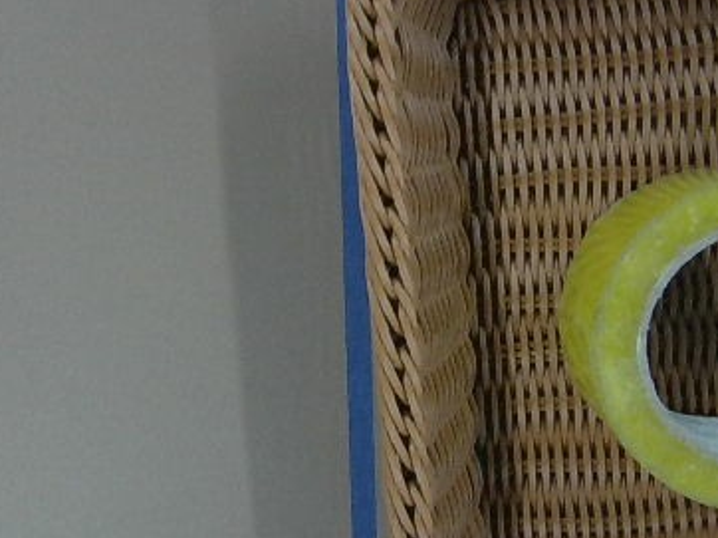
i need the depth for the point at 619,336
30 centimeters, roughly.
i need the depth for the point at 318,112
35 centimeters, roughly.
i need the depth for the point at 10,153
35 centimeters, roughly.
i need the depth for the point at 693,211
29 centimeters, roughly.
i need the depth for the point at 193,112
35 centimeters, roughly.
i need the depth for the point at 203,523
37 centimeters, roughly.
